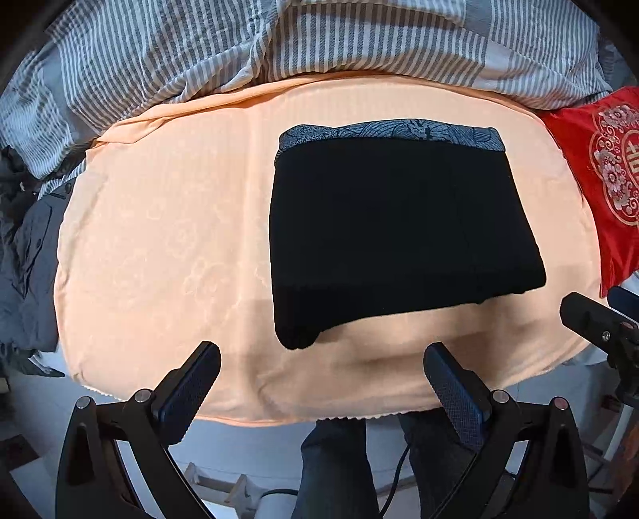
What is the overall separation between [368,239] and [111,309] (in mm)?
356

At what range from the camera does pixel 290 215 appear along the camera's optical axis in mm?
189

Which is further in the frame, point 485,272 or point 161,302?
point 161,302

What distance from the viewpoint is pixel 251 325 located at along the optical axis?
0.26m

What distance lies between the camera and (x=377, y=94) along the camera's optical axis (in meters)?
0.30

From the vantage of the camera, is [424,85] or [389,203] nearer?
[389,203]

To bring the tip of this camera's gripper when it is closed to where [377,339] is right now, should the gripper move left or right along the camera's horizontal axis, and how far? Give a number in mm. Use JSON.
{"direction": "right", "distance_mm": 55}

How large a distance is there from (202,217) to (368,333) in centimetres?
24.0

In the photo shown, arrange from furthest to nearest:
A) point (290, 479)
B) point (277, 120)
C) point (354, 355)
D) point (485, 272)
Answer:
point (290, 479)
point (277, 120)
point (354, 355)
point (485, 272)

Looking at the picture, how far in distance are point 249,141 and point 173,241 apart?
0.18 meters

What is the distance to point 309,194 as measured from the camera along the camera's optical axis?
18.8 cm

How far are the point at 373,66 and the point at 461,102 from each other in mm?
158

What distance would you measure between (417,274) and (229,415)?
292 mm

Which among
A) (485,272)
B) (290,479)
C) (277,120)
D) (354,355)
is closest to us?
(485,272)

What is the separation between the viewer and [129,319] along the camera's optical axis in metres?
0.26

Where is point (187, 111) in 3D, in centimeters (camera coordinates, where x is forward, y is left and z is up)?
(29.8, 22.2, 26.3)

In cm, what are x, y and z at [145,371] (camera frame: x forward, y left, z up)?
(25.0, 23.7, -13.4)

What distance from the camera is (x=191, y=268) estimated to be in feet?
0.88

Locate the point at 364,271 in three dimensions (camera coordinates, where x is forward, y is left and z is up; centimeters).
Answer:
(17.9, -3.0, 0.0)

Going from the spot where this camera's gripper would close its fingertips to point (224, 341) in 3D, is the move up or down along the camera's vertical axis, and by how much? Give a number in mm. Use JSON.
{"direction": "down", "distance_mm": 45}

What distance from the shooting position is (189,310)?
26.0cm

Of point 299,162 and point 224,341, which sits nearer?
point 299,162

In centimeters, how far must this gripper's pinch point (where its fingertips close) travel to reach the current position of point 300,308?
5.6

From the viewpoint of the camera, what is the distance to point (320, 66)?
0.901 feet

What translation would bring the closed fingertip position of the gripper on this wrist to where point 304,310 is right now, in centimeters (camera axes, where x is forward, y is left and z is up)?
(5.3, 1.3, 0.6)

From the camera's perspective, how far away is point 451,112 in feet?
0.95

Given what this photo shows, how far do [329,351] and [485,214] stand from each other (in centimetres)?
20.1
